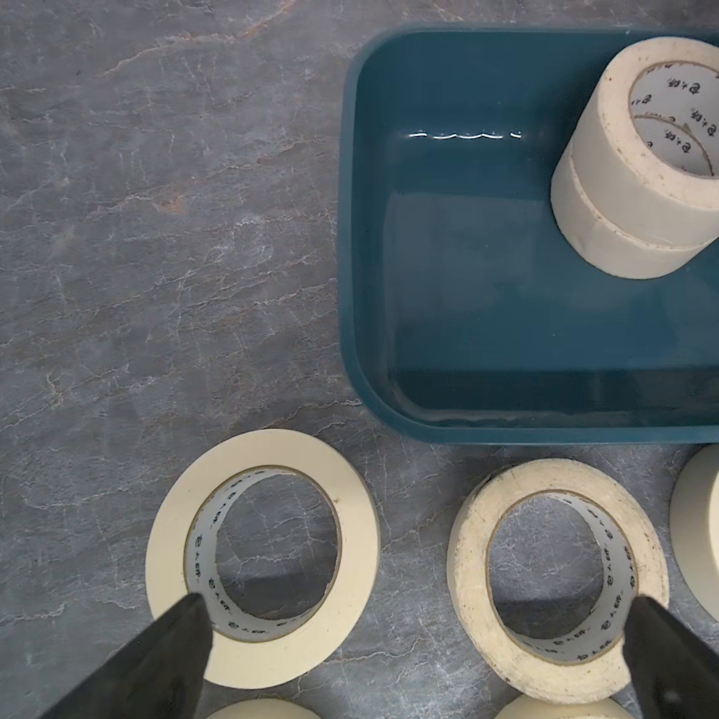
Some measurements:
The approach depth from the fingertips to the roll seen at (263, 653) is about 6.4 cm.
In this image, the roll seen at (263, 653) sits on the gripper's left.
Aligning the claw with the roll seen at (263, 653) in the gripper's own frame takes 7.2 cm to the left and 11.6 cm down.
